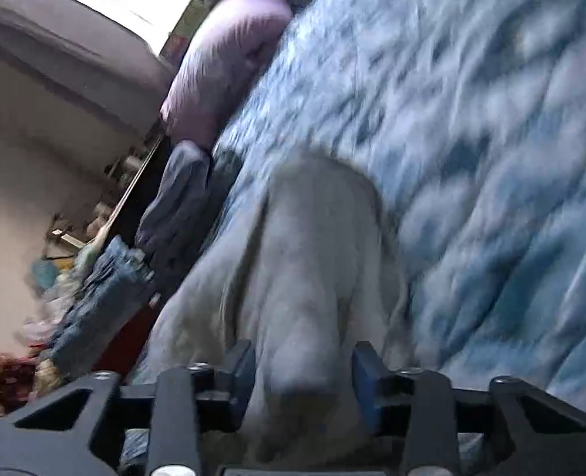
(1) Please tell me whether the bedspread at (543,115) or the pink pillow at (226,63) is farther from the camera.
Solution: the pink pillow
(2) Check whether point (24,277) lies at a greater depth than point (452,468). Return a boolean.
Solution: true
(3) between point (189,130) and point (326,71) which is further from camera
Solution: point (189,130)
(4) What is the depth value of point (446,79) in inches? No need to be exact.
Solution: about 10 inches
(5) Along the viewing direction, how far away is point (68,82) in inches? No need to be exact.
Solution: about 75 inches
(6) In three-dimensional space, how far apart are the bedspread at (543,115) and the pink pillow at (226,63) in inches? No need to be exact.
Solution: about 52 inches
